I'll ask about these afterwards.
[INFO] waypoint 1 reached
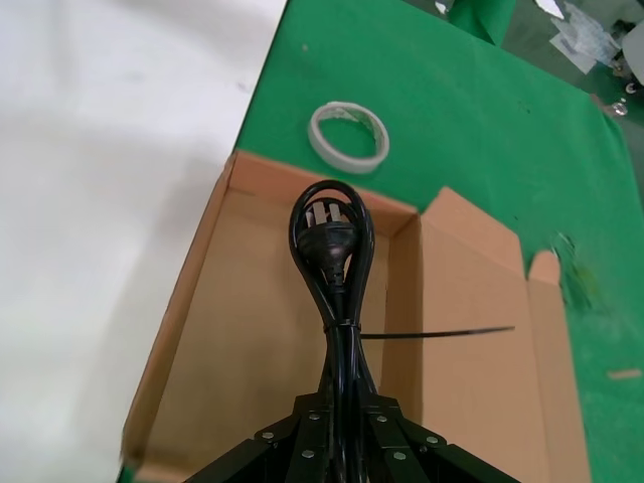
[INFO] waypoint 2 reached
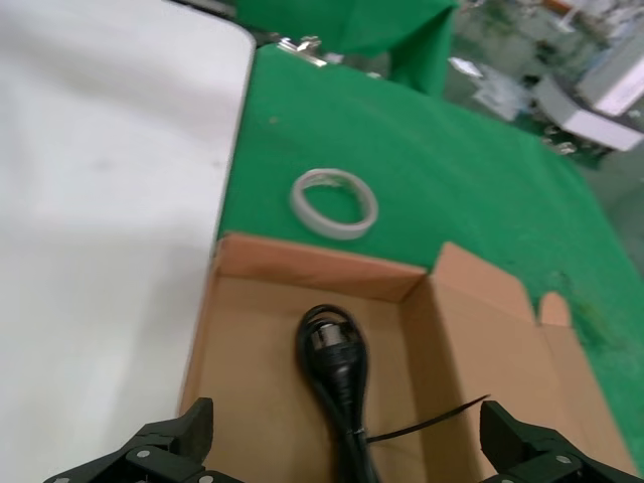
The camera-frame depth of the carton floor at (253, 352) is thirty centimetres.
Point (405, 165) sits fifty-three centimetres from the camera.
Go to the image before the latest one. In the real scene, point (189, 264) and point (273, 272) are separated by eight centimetres, point to point.
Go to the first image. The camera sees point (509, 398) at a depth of thirty-five centimetres.
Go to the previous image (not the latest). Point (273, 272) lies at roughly thirty-five centimetres from the camera.
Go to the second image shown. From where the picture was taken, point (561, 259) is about fifty-three centimetres away.
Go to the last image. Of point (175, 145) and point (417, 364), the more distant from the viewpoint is point (175, 145).
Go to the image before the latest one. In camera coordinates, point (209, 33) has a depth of forty-five centimetres.
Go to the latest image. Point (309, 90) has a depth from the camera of fifty-six centimetres.
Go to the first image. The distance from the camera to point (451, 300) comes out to thirty-five centimetres.
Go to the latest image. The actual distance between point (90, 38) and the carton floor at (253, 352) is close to forty-two centimetres.
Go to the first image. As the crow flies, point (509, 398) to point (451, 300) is eleven centimetres.
